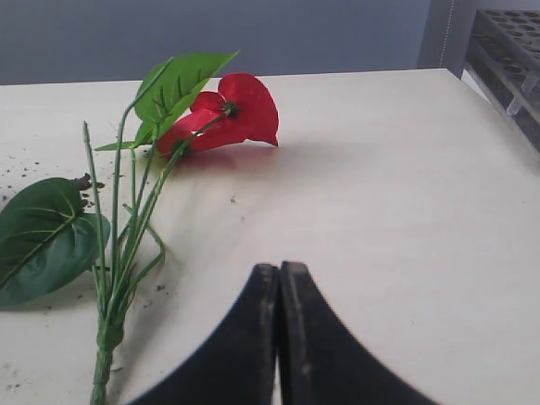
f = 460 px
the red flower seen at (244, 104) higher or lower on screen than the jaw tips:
Higher
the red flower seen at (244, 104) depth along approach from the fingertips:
37 cm
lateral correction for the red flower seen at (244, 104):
Left
